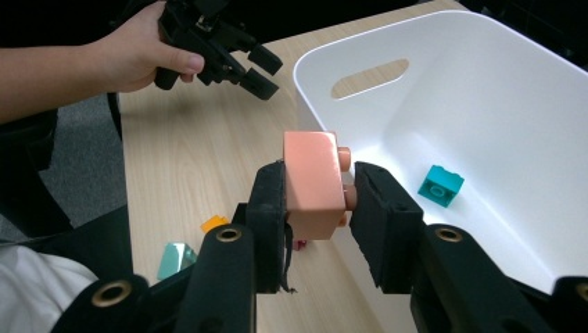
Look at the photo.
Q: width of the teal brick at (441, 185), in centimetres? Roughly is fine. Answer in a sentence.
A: The estimated width of the teal brick at (441, 185) is 3 cm.
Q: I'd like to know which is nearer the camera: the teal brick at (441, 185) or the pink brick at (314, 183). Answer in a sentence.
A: Of the teal brick at (441, 185) and the pink brick at (314, 183), nearest the camera position is the pink brick.
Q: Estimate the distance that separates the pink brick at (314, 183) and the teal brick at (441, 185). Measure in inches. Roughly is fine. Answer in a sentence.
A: The distance separating the pink brick at (314, 183) and the teal brick at (441, 185) is roughly 9 in.
